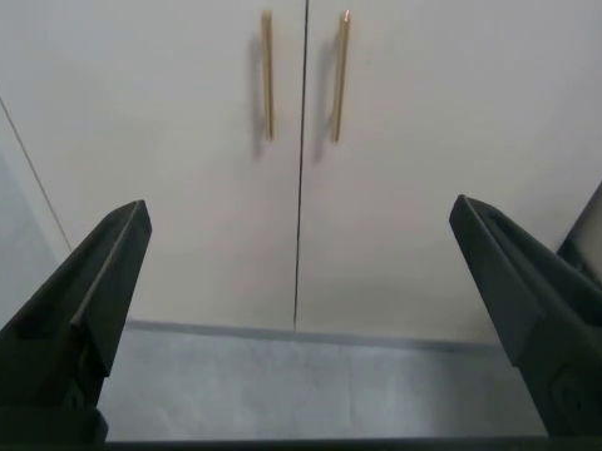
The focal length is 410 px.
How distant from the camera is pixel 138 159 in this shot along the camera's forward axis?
0.512m

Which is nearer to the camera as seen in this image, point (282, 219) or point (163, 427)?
point (282, 219)

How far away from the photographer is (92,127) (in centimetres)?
48.3

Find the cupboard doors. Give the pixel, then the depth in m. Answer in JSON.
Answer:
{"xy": [186, 188], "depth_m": 0.542}

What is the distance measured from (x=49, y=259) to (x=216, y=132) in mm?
389

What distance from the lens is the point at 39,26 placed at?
0.408 meters

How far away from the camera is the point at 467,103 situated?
456 mm

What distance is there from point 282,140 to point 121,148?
0.675 ft

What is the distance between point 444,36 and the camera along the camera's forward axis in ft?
1.343

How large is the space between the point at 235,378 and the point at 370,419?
0.269 m

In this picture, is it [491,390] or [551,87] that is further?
[491,390]

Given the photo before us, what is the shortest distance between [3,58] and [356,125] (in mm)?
405

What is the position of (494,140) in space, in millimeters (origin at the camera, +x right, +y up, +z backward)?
(223, 98, -488)

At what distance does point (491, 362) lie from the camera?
2.797 feet

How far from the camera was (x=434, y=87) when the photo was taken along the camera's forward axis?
0.444 metres

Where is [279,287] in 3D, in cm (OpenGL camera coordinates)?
(-3.8, -10.3, -68.0)

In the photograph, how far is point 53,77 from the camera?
44.3 centimetres
